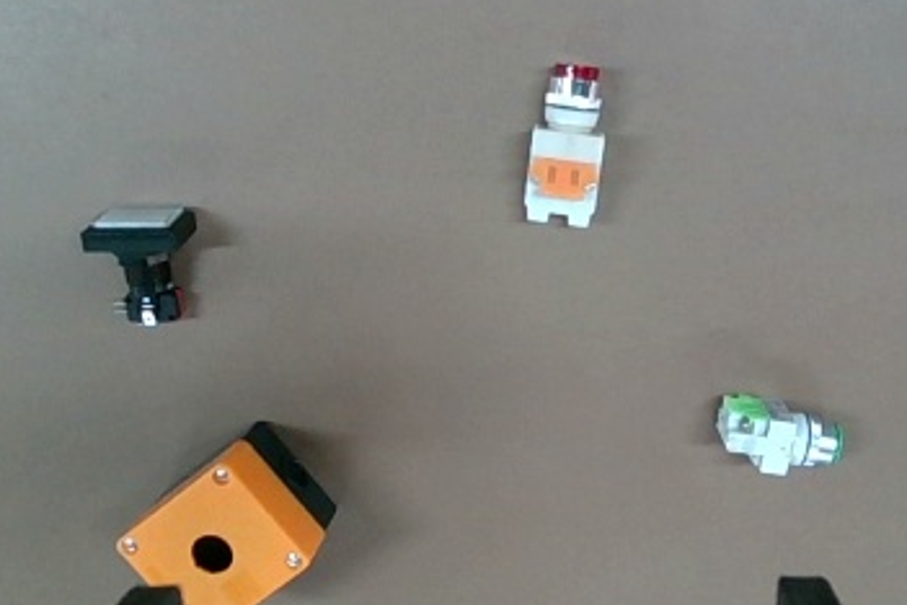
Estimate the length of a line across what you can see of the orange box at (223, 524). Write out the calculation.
Real size ≈ 7.2 cm
Edges: (189, 481), (276, 590)
Size in pixels = √((276 - 189)² + (590 - 481)²) = 139 px
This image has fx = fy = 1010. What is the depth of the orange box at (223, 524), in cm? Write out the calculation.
Depth = focal length × real size / size in pixels = 1010 × 7.2 / 139 = 52.3 cm
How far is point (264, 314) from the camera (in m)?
0.560
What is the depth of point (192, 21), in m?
0.531
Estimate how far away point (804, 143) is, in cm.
53.3
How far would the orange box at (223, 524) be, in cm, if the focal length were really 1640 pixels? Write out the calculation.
Depth = focal length × real size / size in pixels = 1640 × 7.2 / 139 = 84.9 cm
